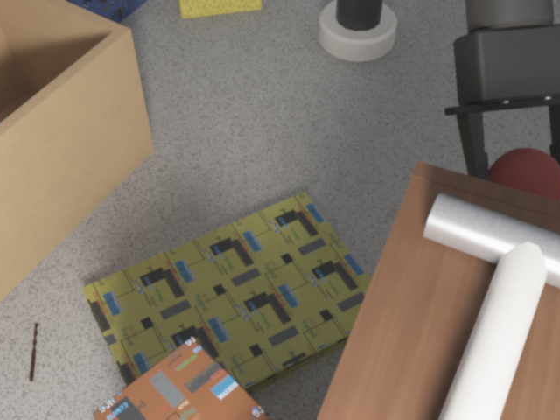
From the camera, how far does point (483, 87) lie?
0.558 m

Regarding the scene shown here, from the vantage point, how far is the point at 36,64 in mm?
853

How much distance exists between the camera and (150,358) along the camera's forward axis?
0.676 m

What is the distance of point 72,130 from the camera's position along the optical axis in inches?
28.28

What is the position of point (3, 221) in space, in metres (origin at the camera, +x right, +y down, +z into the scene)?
(-0.251, 0.011, 0.690)

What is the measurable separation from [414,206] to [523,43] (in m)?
0.201

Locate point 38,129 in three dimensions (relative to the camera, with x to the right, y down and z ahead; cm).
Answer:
(-21.5, -7.1, 67.7)

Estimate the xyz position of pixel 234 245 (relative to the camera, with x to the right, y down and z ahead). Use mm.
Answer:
(-46, 35, 754)

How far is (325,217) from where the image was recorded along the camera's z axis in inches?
31.46

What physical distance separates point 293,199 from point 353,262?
0.100 meters

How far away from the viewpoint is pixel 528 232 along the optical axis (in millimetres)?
393

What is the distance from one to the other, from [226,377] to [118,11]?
0.680 m

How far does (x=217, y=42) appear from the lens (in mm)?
982

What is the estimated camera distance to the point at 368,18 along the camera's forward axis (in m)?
0.928

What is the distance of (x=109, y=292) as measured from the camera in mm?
720
